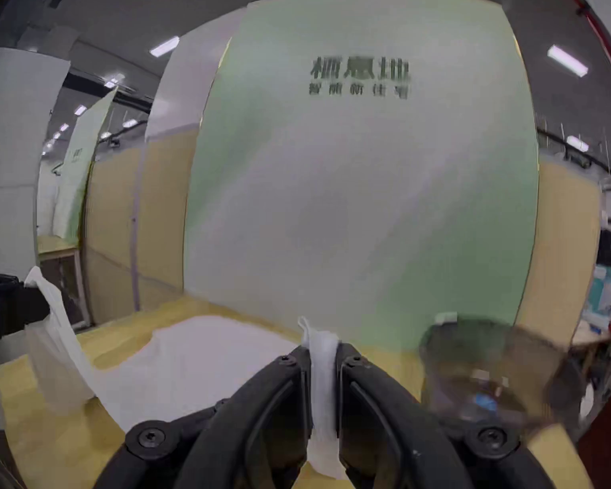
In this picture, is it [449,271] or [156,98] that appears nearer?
[449,271]

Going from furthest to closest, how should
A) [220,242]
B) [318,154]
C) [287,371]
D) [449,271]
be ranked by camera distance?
1. [220,242]
2. [318,154]
3. [449,271]
4. [287,371]

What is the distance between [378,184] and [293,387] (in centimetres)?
56.9

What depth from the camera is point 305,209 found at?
2.063 feet

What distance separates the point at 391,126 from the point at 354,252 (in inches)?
14.48

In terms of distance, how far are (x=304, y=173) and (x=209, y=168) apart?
0.352 meters

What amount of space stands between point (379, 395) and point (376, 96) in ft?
2.297

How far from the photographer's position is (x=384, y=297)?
1.905ft

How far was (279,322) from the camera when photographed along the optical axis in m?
0.686

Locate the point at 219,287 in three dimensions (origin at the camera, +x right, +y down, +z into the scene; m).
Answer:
(-0.299, 0.147, 0.745)

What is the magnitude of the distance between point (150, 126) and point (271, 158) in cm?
76.2

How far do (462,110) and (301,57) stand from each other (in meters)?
0.539

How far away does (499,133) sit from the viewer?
0.432m

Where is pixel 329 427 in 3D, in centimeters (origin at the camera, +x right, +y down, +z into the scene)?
(0.9, 8.2, 7.9)

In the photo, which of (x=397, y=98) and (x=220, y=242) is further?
(x=220, y=242)

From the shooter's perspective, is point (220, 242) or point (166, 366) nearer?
point (166, 366)

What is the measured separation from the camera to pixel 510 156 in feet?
1.402

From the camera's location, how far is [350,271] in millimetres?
603

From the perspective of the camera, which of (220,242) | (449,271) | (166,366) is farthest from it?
(220,242)

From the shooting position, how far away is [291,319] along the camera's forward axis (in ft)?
2.204

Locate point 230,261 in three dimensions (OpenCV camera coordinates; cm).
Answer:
(-24.5, 5.5, 71.8)

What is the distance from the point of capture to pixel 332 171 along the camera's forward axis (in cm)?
59.8

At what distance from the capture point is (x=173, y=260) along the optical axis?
810 millimetres
